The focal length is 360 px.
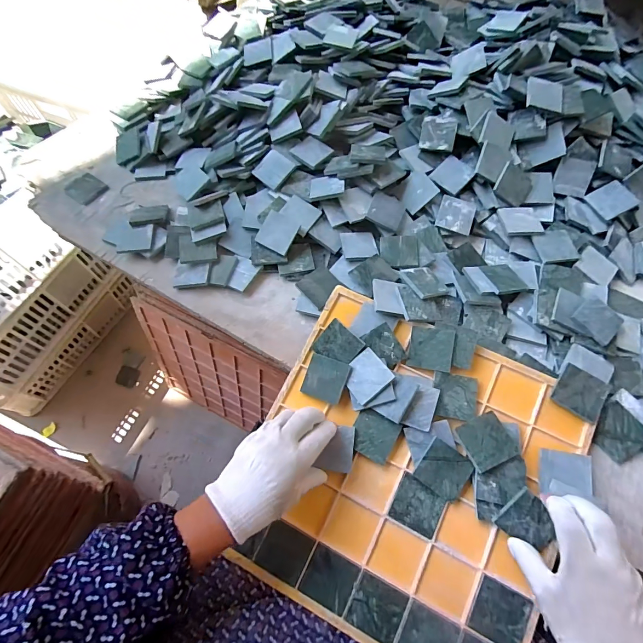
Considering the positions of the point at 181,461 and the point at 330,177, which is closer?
the point at 330,177

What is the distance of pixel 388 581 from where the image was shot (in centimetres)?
35.9

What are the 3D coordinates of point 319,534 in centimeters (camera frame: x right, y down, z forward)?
(-0.3, 23.0, 38.5)

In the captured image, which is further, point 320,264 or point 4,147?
point 4,147

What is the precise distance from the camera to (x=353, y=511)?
391 mm

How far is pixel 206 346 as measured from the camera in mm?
656

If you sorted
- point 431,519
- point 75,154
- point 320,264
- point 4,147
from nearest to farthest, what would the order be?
point 431,519 → point 320,264 → point 75,154 → point 4,147

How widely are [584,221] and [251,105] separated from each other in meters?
0.510

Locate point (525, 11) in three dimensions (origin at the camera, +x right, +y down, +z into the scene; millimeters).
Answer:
(339, -515, 621)

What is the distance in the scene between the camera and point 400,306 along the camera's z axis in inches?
17.40

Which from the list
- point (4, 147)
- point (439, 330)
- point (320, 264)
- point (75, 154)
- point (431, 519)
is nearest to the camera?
point (431, 519)

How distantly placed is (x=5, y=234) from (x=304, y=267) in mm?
513

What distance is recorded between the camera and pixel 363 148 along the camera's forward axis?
0.528 meters

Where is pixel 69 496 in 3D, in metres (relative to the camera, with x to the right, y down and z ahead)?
(-0.316, 0.220, 0.446)

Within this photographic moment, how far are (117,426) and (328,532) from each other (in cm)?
68.7

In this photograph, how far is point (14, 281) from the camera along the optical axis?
2.115 ft

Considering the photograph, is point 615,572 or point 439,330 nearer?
point 615,572

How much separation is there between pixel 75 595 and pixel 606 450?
522mm

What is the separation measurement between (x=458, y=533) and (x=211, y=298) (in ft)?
1.315

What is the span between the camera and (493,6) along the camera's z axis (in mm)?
704

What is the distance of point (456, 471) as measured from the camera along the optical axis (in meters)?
0.380

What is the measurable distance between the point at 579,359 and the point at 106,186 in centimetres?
70.0

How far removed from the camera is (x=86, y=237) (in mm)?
526
